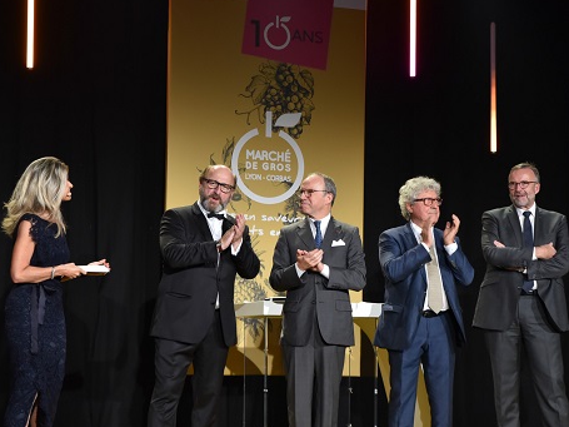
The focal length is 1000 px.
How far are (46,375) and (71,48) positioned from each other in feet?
8.53

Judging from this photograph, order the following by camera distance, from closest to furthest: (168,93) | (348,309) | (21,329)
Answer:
1. (21,329)
2. (348,309)
3. (168,93)

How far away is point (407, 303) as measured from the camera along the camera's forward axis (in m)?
5.55

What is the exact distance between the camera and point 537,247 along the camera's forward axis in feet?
18.9

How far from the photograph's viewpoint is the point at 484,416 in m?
7.15

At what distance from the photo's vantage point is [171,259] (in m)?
5.30

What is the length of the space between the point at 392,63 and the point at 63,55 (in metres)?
2.32

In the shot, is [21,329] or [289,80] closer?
[21,329]

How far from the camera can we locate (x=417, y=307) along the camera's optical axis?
18.1 feet

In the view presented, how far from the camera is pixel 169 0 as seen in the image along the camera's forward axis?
260 inches

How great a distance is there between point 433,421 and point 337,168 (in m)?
2.04

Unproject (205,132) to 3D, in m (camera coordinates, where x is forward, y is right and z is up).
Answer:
(6.63, -0.52, 0.54)

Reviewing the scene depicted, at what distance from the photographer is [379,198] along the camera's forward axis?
7.04 metres

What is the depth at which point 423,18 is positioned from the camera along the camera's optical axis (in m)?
7.31

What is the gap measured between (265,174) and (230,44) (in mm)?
906

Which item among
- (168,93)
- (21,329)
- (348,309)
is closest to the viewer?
(21,329)

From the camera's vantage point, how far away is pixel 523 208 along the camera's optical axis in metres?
5.92

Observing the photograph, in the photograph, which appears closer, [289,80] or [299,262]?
[299,262]

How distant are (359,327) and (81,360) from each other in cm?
178

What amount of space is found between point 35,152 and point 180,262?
5.17 feet

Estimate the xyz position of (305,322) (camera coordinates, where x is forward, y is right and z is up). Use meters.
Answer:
(5.40, 0.11, -0.59)

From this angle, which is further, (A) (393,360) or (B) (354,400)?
(B) (354,400)

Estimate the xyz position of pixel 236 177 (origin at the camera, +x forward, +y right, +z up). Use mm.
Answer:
(6704, -318, 242)
